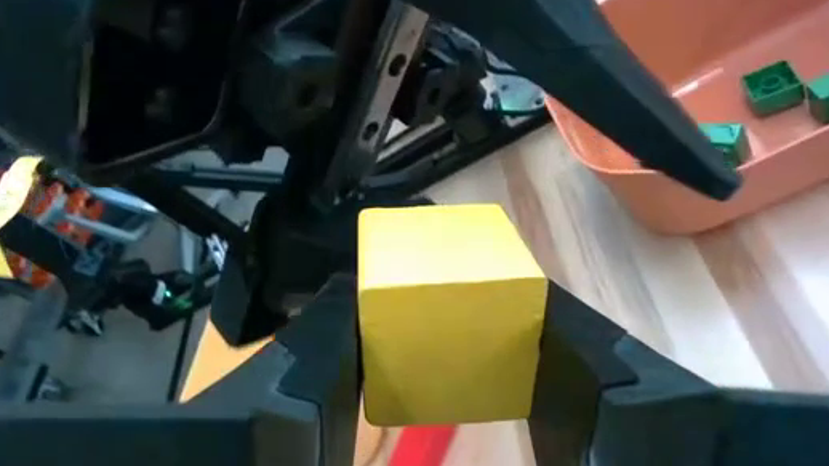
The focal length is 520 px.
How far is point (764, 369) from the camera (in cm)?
33.0
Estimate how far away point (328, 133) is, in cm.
15.1
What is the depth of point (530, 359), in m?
0.09
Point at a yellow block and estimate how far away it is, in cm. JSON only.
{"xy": [452, 279], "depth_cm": 8.4}
